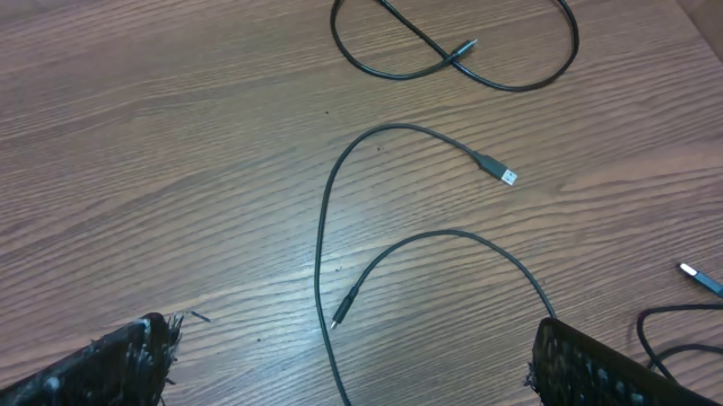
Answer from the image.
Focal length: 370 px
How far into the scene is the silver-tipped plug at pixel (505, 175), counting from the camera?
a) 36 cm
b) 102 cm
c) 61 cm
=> a
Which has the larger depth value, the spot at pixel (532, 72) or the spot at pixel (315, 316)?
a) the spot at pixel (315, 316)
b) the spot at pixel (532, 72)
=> b
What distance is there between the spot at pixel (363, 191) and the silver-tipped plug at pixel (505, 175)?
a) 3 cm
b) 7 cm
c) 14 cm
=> c
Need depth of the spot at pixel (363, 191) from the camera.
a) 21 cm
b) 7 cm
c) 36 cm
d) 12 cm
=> c
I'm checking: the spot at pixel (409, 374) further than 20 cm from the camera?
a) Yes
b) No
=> a
